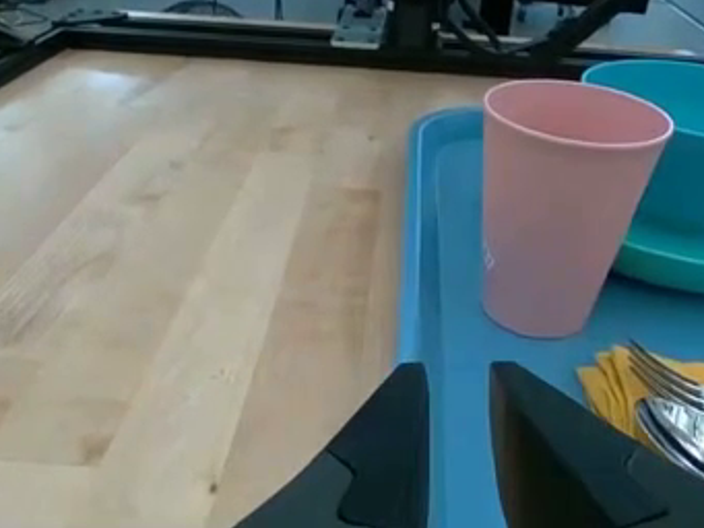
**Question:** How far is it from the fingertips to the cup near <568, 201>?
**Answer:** That's about 19.7 centimeters.

